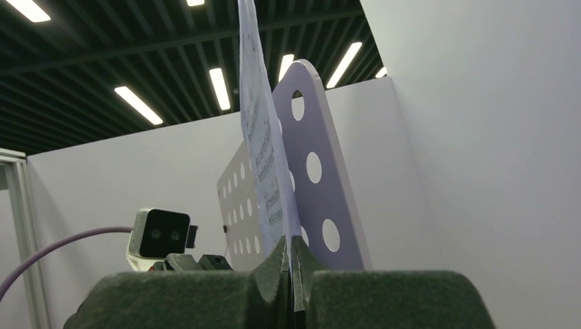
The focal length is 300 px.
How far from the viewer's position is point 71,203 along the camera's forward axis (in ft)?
2.469

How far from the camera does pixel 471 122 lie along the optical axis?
0.594 m

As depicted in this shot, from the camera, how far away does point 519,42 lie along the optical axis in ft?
1.515

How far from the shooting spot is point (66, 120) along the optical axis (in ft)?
9.267

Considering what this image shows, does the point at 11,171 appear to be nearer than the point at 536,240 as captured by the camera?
No

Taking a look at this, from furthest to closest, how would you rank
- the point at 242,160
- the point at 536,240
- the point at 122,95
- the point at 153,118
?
the point at 153,118 → the point at 122,95 → the point at 536,240 → the point at 242,160

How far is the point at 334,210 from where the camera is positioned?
16.1 cm

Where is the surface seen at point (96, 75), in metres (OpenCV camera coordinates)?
(-1.589, -0.737, 2.350)

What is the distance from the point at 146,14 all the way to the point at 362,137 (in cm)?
192.9

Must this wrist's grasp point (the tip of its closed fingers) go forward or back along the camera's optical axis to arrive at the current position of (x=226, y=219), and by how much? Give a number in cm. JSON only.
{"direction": "forward", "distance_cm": 31.5}

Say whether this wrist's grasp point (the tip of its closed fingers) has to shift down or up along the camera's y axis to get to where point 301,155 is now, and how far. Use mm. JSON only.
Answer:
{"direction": "up", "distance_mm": 44}

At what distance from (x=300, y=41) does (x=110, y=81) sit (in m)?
1.650

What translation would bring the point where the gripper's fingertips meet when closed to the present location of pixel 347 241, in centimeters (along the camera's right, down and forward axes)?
(2.9, 0.2, 0.8)

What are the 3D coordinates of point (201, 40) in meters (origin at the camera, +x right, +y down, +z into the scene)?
(-0.704, -0.957, 2.213)

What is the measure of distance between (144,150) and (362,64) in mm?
3149

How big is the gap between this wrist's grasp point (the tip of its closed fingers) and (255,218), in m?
0.174

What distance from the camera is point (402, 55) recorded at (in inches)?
30.34

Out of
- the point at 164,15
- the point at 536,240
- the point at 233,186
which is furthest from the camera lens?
the point at 164,15

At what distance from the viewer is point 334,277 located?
1.35 inches

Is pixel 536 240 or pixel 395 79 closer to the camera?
pixel 536 240

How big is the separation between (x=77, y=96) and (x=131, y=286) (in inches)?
123.40

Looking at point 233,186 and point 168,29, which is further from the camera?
point 168,29

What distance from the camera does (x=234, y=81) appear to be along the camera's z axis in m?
3.080

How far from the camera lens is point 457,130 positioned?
2.092ft

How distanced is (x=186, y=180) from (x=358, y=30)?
8.071ft

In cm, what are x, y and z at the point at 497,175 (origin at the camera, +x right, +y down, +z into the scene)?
(38.4, 1.4, 56.0)

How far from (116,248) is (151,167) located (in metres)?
0.222
